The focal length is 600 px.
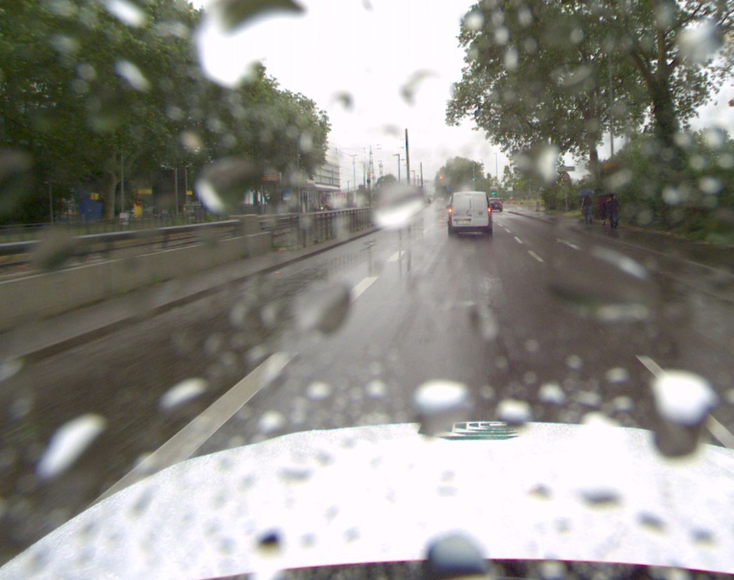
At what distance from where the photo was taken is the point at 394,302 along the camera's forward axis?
766cm

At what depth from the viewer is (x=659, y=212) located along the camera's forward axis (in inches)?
801

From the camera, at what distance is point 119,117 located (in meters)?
42.0

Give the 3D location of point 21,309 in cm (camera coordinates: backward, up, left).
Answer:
(-717, -13, 360)

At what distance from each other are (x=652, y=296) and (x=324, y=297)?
433 centimetres

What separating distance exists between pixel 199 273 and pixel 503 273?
507 cm

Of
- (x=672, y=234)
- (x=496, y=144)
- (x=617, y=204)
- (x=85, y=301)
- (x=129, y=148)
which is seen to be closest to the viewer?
(x=85, y=301)

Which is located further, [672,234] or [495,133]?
[495,133]

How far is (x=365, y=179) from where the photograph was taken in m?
44.2

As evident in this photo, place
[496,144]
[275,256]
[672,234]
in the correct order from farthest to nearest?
[496,144]
[672,234]
[275,256]

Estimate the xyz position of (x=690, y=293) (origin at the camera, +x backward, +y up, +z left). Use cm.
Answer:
(-778, -7, -448)

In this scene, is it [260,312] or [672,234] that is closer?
[260,312]

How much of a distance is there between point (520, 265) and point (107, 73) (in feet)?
108

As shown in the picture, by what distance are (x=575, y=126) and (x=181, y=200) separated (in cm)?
3644

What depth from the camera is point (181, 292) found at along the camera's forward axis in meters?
9.07

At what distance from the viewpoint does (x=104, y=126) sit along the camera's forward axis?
4119cm

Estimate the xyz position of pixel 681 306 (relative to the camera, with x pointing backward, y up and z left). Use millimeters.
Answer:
(-6751, -215, -3750)

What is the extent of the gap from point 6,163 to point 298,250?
5158 centimetres

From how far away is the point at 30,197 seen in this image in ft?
197

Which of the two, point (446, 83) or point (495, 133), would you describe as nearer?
point (495, 133)

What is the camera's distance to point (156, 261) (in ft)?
35.0

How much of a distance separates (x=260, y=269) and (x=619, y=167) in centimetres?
2260

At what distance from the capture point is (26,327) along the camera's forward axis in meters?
6.50
